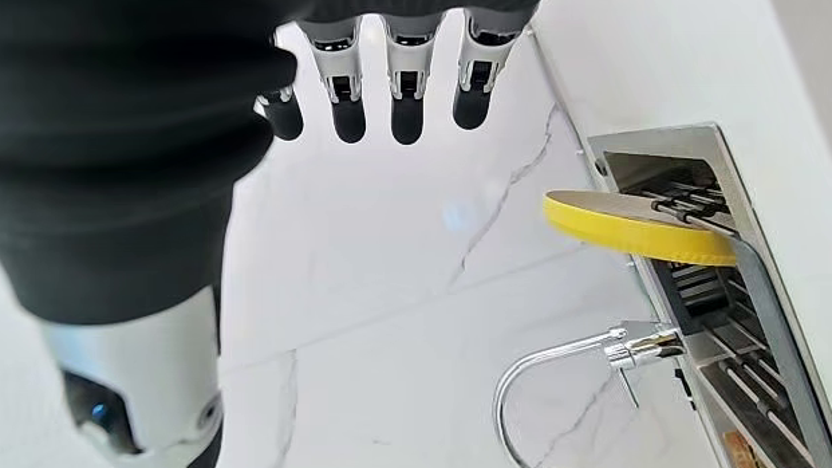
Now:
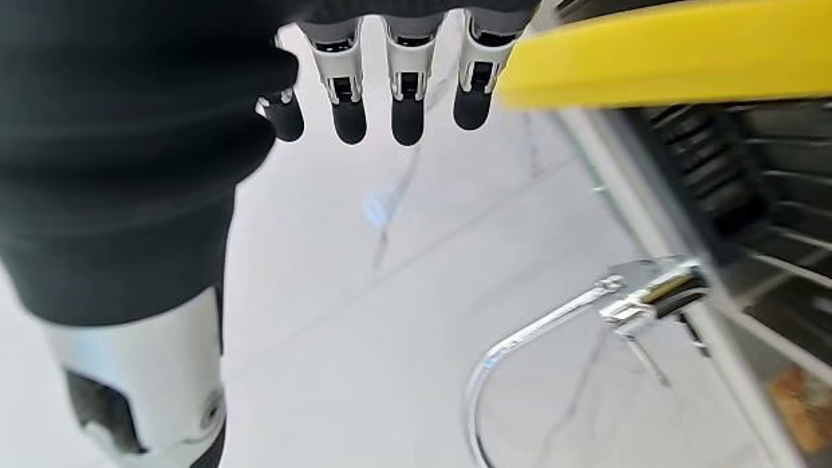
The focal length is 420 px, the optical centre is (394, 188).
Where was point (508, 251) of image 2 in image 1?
[551, 293]
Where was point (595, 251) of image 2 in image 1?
[618, 309]
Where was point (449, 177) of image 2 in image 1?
[518, 230]
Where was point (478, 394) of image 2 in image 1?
[509, 392]
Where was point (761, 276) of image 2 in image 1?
[716, 350]
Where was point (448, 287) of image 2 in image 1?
[501, 307]
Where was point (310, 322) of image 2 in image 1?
[399, 306]
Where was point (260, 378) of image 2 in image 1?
[358, 336]
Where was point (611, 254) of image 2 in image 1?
[631, 314]
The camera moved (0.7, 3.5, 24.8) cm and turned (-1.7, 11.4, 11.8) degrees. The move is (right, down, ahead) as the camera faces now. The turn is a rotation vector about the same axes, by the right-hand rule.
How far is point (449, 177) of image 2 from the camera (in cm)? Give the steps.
Same point in image 1: (518, 230)
Lens distortion: small
Corrected for the turn = (518, 230) rotated by (1.7, -11.4, -11.8) degrees = (436, 199)
Shift in y = 199 - 177 = 22 px
Pixels from centre = 199 - 188 = 11 px
Depth = (focal length · move down - pixels from centre · move ahead) / shift = (420 · 3.5 - 11 · 24.8) / 22 = (1470 - 272.8) / 22 = 1197.2 / 22 = 54.4 cm
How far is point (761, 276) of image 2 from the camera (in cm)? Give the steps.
Same point in image 1: (716, 350)
Lens distortion: small
Corrected for the turn = (716, 350) rotated by (1.7, -11.4, -11.8) degrees = (619, 265)
Shift in x = 619 - 761 = -142 px
Pixels from centre = 619 - 394 = 225 px
Depth = (focal length · move right - pixels from centre · move ahead) / shift = (420 · 0.7 - 225 · 24.8) / (-142) = (294 - 5580) / (-142) = -5286 / (-142) = 37.2 cm
